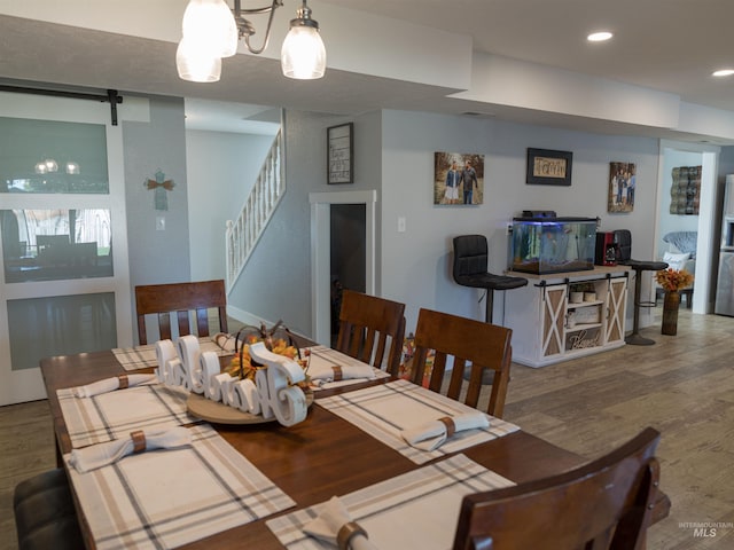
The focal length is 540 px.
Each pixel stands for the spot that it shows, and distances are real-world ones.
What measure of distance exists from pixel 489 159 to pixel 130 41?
9.72 ft

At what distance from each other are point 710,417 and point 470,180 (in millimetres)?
2320

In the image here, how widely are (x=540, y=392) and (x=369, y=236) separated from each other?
65.6 inches

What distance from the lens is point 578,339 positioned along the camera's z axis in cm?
484

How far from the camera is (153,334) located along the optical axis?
12.9 ft

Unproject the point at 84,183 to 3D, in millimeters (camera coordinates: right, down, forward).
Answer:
(-1903, -614, 3615)

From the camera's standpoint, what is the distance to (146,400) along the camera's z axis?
1568 millimetres

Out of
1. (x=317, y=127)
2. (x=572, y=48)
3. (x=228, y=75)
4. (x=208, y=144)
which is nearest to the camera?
(x=228, y=75)

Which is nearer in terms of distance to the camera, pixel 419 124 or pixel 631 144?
pixel 419 124

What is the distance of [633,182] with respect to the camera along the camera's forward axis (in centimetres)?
557

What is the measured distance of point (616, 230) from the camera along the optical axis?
5414mm

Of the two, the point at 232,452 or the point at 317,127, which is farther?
the point at 317,127

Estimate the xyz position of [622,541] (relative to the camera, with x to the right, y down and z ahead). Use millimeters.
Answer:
(369, 386, 777)

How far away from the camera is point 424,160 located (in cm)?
404

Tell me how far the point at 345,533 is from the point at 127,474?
1.75 ft

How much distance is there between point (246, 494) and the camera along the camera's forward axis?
3.51 feet

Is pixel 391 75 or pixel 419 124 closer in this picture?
pixel 391 75

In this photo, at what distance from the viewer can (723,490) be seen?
2.54 m

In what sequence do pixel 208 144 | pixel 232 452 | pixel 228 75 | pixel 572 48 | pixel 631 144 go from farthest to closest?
pixel 208 144
pixel 631 144
pixel 572 48
pixel 228 75
pixel 232 452

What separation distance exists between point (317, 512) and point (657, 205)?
5959 mm

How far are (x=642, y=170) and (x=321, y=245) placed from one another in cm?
356

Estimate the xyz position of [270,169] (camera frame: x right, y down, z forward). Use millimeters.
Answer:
(-1011, -1107, 5605)

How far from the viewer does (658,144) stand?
5762 mm
